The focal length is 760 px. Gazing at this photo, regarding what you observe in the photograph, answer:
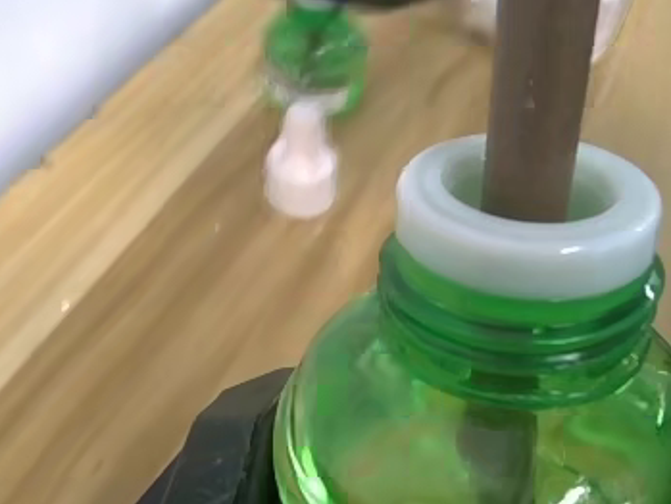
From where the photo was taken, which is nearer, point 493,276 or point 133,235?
point 493,276

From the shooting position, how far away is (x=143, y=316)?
10.49 inches

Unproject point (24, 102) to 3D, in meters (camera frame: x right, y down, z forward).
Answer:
(-0.117, -0.055, 0.303)

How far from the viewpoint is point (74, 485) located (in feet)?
0.735

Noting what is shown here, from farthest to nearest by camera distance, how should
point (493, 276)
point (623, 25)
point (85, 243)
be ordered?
point (623, 25)
point (85, 243)
point (493, 276)

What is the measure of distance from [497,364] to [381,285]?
0.013 meters

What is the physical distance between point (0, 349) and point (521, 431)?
8.99 inches

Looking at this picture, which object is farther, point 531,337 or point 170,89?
point 170,89

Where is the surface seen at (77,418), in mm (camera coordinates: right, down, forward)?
(-80, 52, 239)

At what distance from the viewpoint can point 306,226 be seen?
0.303 metres

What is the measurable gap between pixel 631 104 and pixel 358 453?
359mm

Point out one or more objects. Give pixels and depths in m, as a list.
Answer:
- small white cap (300, 174): 0.299 m

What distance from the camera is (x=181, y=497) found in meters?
0.067

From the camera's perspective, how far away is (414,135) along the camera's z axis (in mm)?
345

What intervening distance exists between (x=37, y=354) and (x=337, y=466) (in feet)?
0.690

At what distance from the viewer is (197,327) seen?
265 millimetres

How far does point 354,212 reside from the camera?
0.310m

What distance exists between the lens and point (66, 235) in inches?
11.36
